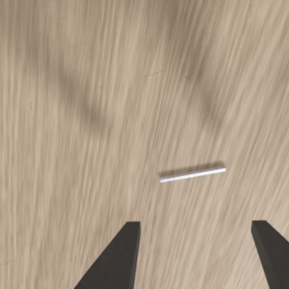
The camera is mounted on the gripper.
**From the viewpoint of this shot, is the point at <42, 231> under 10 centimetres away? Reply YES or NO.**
NO

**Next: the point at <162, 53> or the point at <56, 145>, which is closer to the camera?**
the point at <162, 53>

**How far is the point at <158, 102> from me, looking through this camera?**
14.2 centimetres

